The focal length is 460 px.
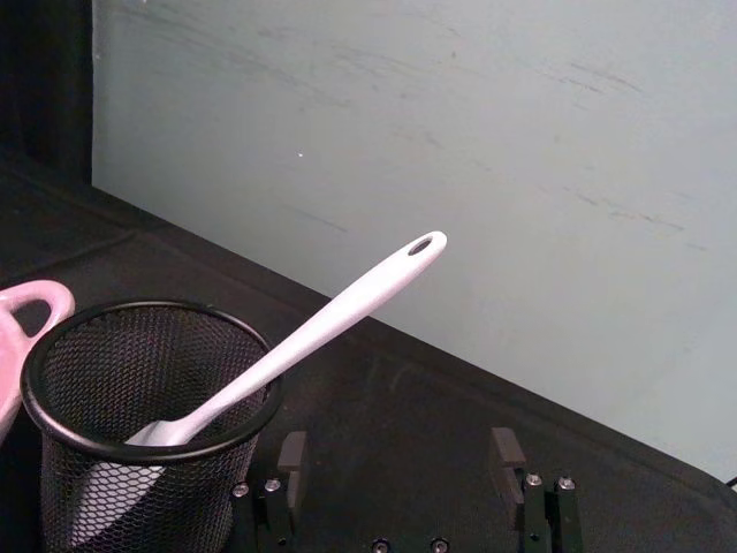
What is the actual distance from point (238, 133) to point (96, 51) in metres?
0.302

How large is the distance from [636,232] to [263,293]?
515mm

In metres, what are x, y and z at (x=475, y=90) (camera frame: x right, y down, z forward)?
(0.147, -0.257, 0.621)

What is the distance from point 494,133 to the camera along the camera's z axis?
0.632 metres

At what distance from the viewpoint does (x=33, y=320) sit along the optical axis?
316 millimetres

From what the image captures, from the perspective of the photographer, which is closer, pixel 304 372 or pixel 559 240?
pixel 304 372

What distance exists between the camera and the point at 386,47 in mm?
637

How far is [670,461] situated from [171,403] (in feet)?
1.292

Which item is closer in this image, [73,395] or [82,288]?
[73,395]

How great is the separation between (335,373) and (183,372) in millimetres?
156

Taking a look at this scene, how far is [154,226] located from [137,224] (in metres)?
0.016

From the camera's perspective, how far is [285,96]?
2.318ft

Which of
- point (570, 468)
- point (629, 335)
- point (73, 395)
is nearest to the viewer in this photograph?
point (73, 395)

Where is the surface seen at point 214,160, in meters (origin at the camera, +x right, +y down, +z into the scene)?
(-0.266, -0.203, 0.786)

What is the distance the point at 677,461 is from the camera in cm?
37.7

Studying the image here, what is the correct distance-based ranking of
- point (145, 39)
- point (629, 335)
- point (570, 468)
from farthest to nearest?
1. point (145, 39)
2. point (629, 335)
3. point (570, 468)

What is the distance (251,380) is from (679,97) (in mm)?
628

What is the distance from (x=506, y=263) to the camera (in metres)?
0.693

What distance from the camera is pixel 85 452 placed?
0.457 feet

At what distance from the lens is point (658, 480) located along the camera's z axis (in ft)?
1.162

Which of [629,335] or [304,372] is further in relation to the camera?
[629,335]

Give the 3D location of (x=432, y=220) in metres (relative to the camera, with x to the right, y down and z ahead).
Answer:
(0.100, -0.088, 0.704)

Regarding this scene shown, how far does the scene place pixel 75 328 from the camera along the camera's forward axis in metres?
0.178
